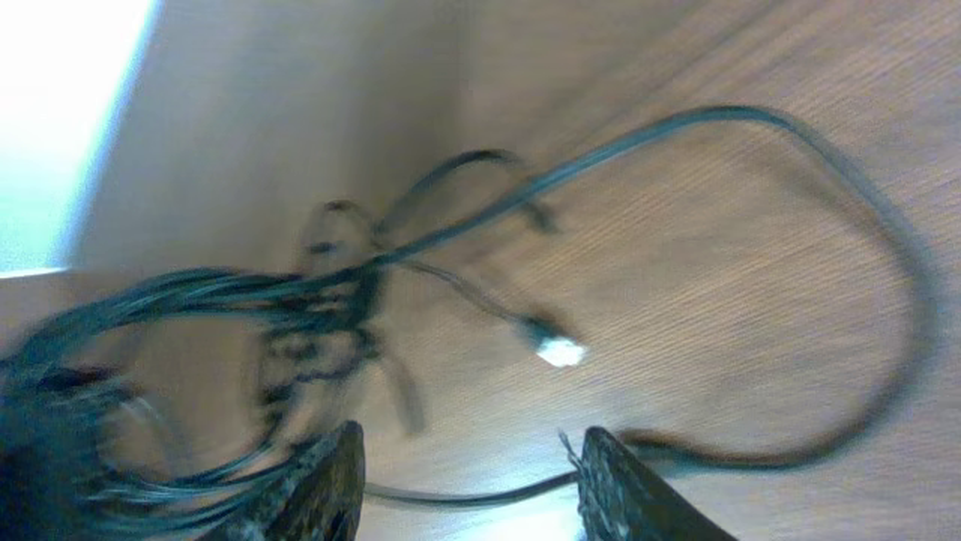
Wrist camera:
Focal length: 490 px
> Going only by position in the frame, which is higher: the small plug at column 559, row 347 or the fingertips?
The small plug at column 559, row 347 is higher in the frame.
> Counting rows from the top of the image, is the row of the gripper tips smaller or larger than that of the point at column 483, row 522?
The row number is smaller for the gripper tips.
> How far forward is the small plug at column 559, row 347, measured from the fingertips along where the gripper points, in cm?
About 14.7 centimetres.
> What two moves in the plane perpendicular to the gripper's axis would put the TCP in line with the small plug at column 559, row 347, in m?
It's 0.043 metres right and 0.075 metres down.
